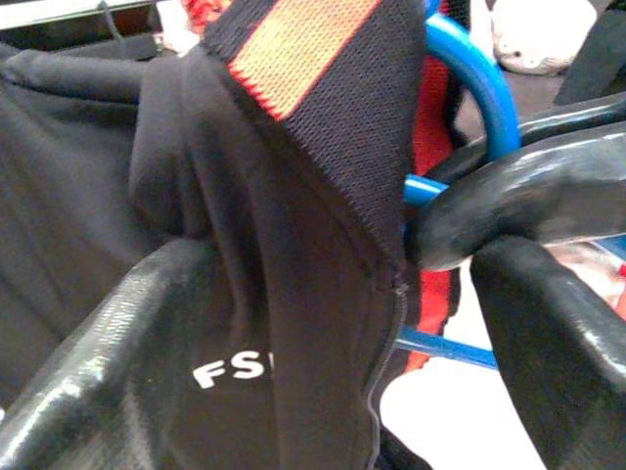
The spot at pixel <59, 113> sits 11.0 cm from the camera.
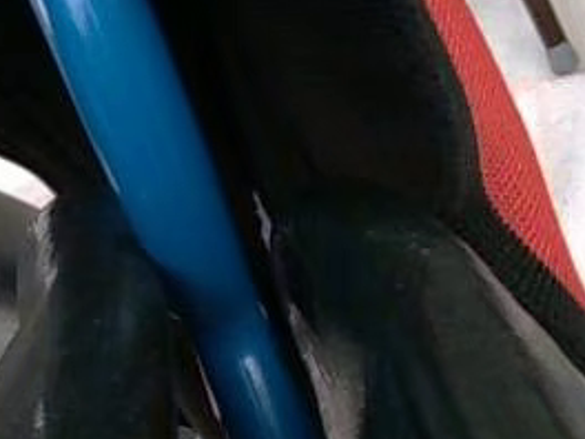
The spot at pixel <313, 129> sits 9.7 cm from the camera.
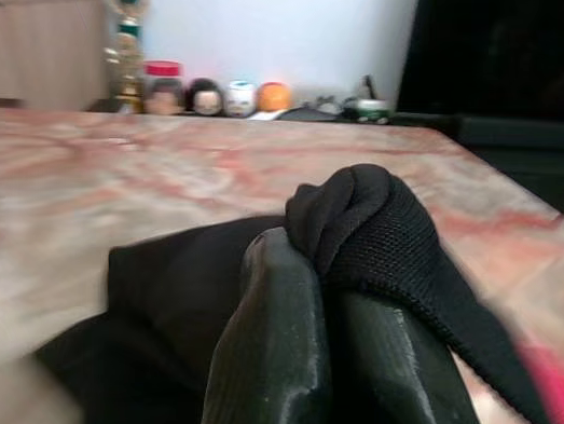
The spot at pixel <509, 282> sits 34.0 cm from the camera.
